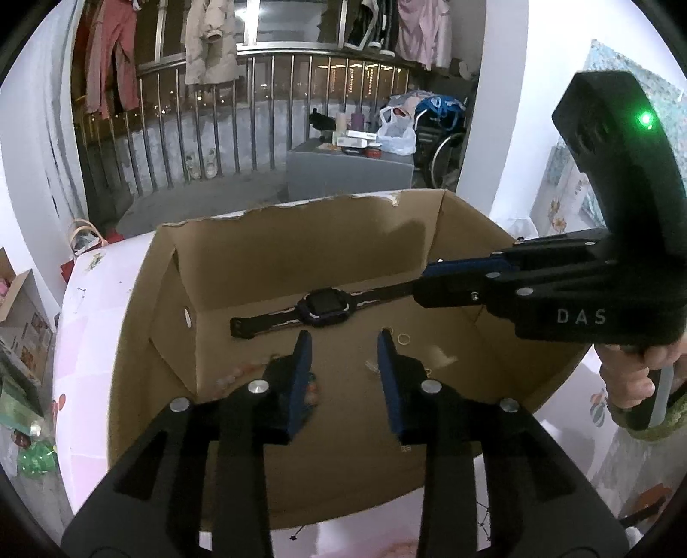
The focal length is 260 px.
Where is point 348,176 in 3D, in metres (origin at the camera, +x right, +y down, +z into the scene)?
(0.012, -0.412, 1.073)

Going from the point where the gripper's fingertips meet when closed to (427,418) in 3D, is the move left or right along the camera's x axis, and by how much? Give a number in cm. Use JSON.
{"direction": "right", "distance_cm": 2.2}

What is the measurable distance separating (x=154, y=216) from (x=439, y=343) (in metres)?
1.829

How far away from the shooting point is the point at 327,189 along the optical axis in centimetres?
114.0

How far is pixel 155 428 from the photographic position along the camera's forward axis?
5.1 centimetres

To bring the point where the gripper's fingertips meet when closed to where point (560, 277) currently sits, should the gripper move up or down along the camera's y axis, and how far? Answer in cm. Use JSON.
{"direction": "up", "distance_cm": 3.3}

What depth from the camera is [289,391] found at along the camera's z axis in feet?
0.249

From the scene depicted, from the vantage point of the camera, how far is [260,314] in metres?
0.261

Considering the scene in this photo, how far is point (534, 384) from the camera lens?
0.186 meters

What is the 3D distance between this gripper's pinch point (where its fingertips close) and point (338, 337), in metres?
0.126

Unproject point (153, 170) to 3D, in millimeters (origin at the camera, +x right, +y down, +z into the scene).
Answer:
(-1534, -823, 1584)

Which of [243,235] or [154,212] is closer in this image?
[243,235]

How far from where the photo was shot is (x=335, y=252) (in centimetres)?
27.7

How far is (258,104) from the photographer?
1.666 m

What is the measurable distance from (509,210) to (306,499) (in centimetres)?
152.9

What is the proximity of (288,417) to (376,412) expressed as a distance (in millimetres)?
153

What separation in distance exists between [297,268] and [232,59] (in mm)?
1618

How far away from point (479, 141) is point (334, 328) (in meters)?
1.338

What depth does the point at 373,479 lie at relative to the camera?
15.0 centimetres

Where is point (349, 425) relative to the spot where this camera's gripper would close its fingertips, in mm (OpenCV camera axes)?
(3, 85, 55)

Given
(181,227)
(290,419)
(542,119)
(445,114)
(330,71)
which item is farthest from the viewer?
(330,71)

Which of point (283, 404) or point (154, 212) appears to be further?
point (154, 212)

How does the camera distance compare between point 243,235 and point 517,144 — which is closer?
point 243,235

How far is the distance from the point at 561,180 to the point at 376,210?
4.840 feet

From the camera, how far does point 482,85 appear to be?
3.172 ft

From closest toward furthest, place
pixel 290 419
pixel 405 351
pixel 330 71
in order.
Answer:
pixel 290 419, pixel 405 351, pixel 330 71

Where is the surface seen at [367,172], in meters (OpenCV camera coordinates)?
(0.090, -0.420, 1.045)
